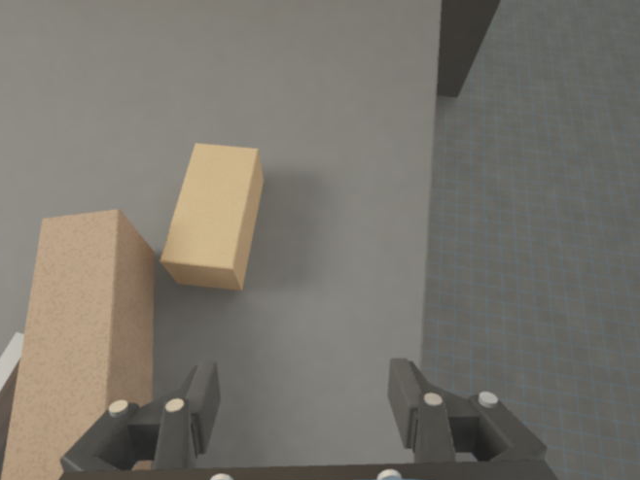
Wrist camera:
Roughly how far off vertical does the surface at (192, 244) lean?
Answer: Around 90 degrees.
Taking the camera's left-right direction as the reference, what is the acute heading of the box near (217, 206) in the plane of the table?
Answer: Around 84 degrees.
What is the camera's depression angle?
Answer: Around 62 degrees.
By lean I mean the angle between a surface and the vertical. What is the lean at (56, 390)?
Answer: Around 90 degrees.
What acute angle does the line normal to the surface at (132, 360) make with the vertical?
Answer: Around 90 degrees.
